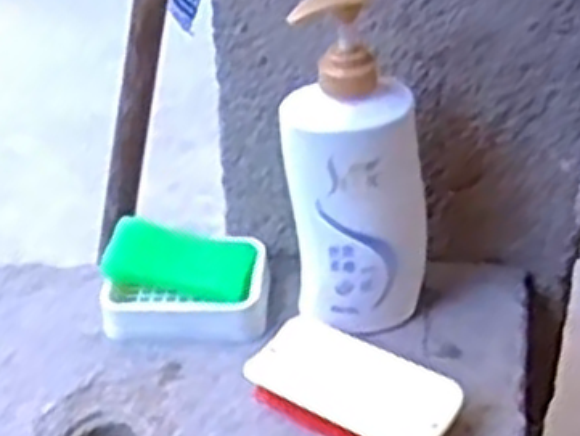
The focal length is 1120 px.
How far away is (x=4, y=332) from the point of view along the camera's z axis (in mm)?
819

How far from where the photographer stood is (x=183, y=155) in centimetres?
193.7

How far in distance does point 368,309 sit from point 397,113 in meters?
0.159

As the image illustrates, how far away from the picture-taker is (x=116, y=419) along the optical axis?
76.1 centimetres

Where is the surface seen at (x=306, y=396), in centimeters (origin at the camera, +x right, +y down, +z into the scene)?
(1.0, 11.3, 71.7)

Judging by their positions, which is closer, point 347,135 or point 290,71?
point 347,135

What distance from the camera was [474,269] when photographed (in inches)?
33.26

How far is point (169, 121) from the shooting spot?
6.243 ft

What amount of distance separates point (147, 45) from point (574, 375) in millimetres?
895

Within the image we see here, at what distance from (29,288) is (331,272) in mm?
248

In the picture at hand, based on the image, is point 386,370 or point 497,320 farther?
point 497,320

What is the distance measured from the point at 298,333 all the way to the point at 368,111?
0.168m

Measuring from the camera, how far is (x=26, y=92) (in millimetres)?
2231

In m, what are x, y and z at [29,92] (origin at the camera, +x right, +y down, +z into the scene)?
(-0.523, -0.253, 2.229)

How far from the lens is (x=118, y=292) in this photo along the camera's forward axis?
32.23 inches

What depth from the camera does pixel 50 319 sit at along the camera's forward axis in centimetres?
82.2

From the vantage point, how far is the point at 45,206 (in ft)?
6.219

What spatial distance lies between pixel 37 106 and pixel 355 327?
5.024 feet

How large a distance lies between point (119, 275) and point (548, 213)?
0.310m

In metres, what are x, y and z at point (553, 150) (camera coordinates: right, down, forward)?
(0.178, -0.046, 0.792)
